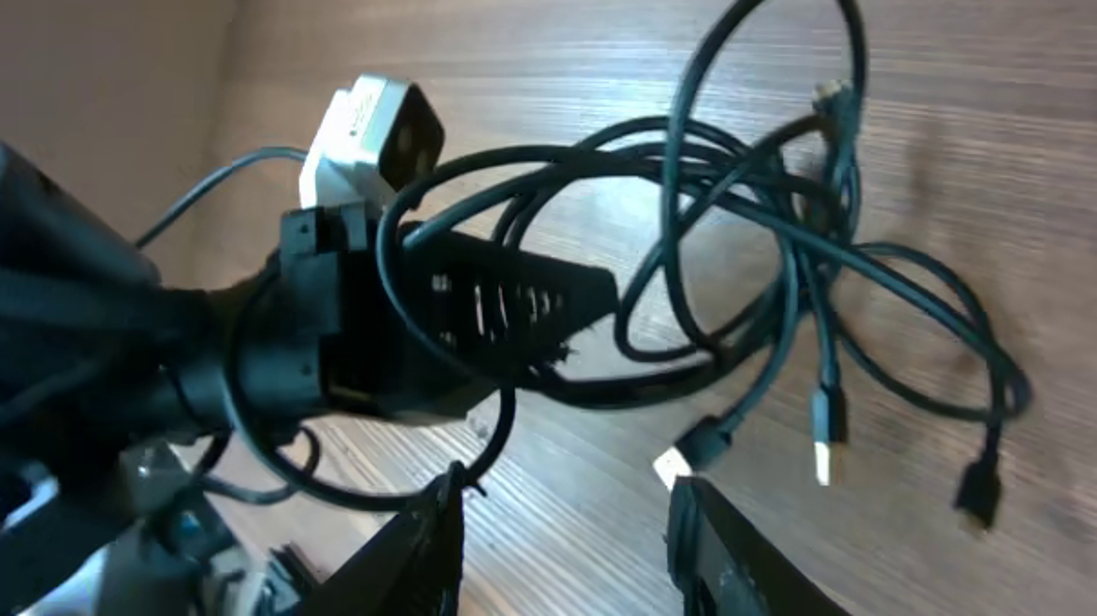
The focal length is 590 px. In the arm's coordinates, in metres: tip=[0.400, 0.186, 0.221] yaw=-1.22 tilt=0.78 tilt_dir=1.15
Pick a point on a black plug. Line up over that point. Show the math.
Black plug: at (981, 488)
Spot straight below the gripper: (856, 396)
Error right in the picture ≈ 0.049 m
Error up in the picture ≈ -0.036 m
Picture right, in the arm's axes = (cos(yaw), sin(yaw)) = (cos(-1.22), sin(-1.22)) = (0.344, -0.939)
Picture up, in the arm's axes = (-sin(yaw), cos(yaw)) = (0.939, 0.344)
Move = error right × picture right + error up × picture up = 0.049 × (0.344, -0.939) + (-0.036) × (0.939, 0.344) = (-0.017, -0.058) m
New position = tip + move = (0.400, 0.186) + (-0.017, -0.058) = (0.383, 0.128) m
Distance to move = √((-0.017)² + (-0.058)²) = 0.060 m
Already lined up (within 0.02 m)? 0.060 ≥ 0.02, so no
